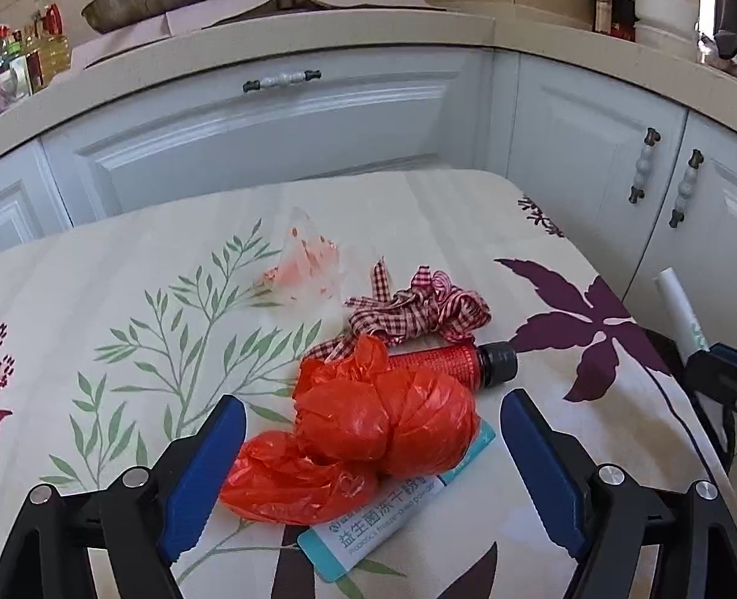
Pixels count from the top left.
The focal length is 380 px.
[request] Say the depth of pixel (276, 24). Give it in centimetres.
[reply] Maybe 42.2 cm.
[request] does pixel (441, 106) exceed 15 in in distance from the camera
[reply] yes
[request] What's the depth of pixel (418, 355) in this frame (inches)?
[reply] 6.4 in, roughly.
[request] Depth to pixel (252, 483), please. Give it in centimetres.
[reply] It's about 11.7 cm away.
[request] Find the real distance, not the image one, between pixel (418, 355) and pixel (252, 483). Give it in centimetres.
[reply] Around 8.7 cm.
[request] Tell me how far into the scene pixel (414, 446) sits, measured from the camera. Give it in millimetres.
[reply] 111 mm or so.
